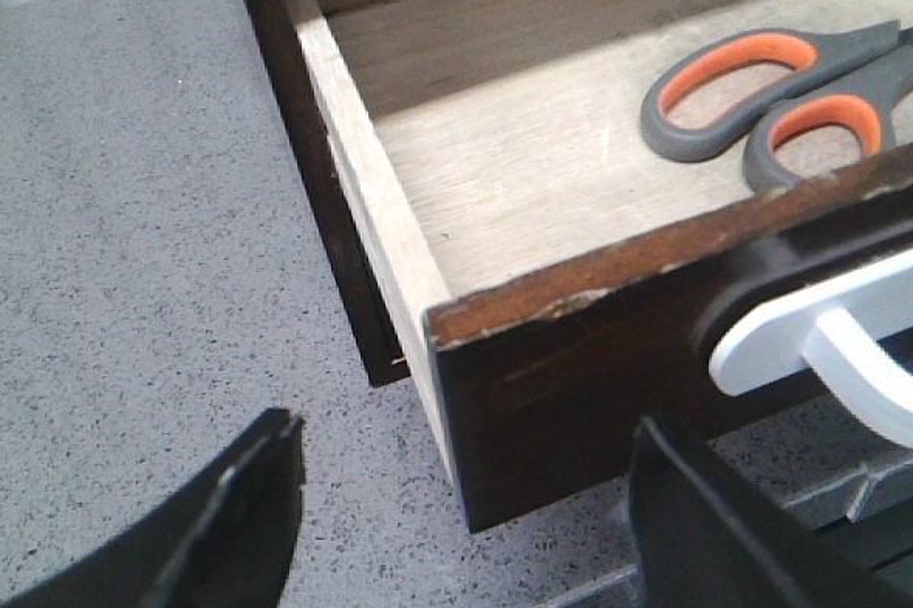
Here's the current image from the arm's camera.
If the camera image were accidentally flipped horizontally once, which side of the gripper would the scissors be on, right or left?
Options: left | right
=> left
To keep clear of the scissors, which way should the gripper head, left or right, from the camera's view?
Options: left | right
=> left
